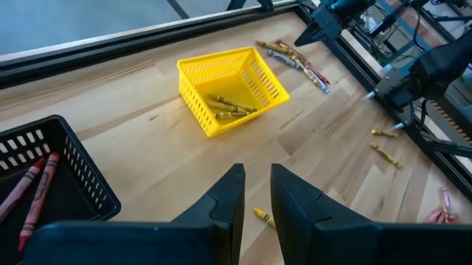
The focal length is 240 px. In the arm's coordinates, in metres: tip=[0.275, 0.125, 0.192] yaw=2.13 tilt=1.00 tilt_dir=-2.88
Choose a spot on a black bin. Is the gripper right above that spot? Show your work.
Black bin: pixel (69, 172)
Going straight down, the gripper lands at: (170, 243)
Offset right in the image ≈ -0.117 m
Offset up in the image ≈ 0.059 m
Image right, in the arm's axes = (cos(yaw), sin(yaw)) = (cos(2.13), sin(2.13)) = (-0.531, 0.848)
Image up, in the arm's axes = (-sin(yaw), cos(yaw)) = (-0.848, -0.531)
Move = offset right × image right + offset up × image up = -0.117 × (-0.531, 0.848) + 0.059 × (-0.848, -0.531) = (0.012, -0.131) m
Target = tip + move = (0.275, 0.125) + (0.012, -0.131) = (0.287, -0.006) m
Distance to move = √(0.012² + (-0.131)²) = 0.132 m
Lined up (within 0.02 m)? 0.132 ≥ 0.02, so no
